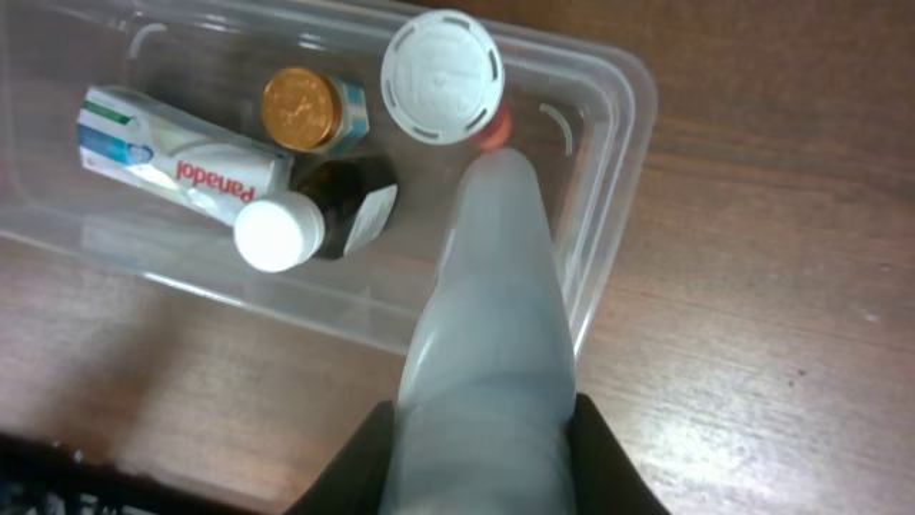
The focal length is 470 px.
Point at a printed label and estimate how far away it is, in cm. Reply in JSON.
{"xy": [376, 208], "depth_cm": 24.4}
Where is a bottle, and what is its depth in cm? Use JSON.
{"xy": [316, 221], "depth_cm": 19.0}
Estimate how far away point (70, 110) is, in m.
0.314
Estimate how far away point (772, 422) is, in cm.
27.7
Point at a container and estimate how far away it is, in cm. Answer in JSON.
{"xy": [192, 50], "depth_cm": 28.8}
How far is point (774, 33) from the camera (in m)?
0.229
